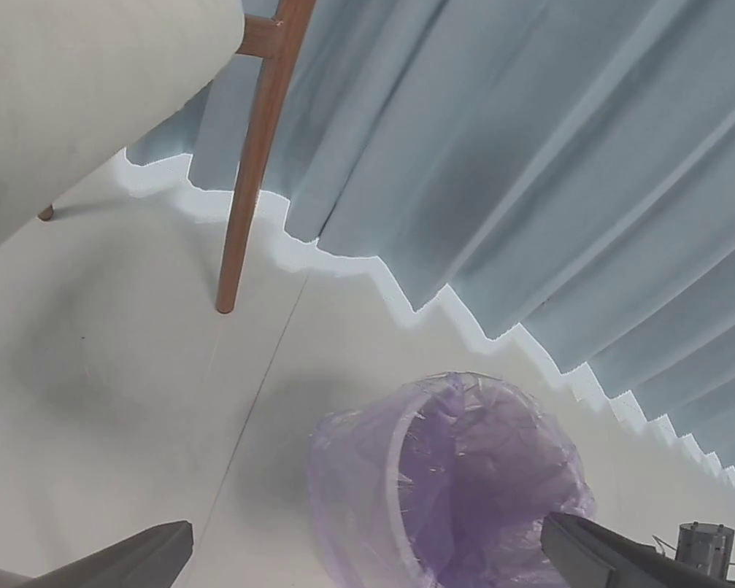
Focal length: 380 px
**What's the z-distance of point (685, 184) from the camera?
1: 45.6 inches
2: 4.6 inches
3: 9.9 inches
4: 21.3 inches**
4: 21.3 inches

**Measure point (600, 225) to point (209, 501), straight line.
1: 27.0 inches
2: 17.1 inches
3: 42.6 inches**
1: 27.0 inches

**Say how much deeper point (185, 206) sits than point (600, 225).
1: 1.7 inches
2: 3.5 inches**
2: 3.5 inches

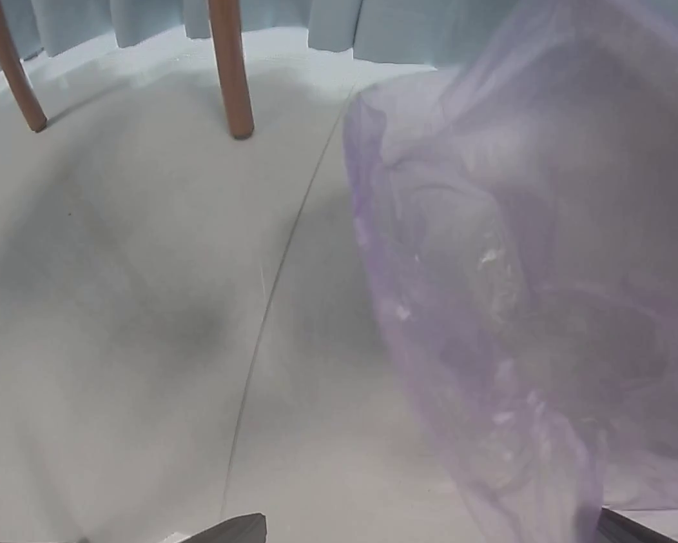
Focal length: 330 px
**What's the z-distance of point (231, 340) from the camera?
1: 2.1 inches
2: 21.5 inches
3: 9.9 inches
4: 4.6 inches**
3: 9.9 inches

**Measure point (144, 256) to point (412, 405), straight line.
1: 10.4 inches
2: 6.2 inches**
1: 10.4 inches

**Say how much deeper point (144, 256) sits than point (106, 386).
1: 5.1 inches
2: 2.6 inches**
2: 2.6 inches

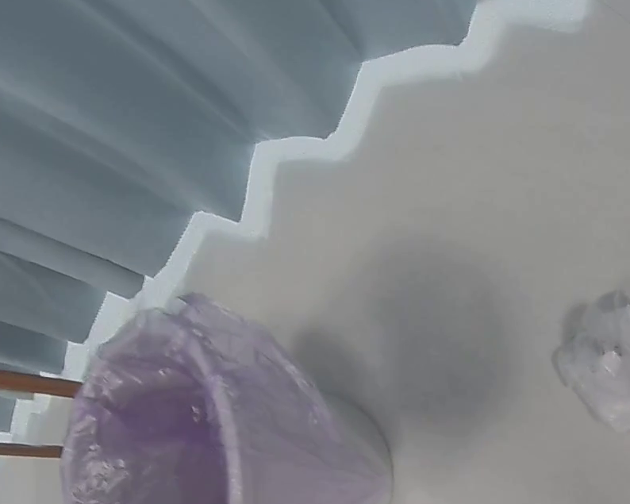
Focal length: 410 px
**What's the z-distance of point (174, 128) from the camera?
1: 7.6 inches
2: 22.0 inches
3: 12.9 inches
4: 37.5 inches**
2: 22.0 inches

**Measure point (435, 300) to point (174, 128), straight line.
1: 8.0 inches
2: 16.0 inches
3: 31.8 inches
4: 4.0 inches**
2: 16.0 inches

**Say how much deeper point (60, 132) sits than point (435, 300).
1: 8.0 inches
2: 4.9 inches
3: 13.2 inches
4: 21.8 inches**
2: 4.9 inches

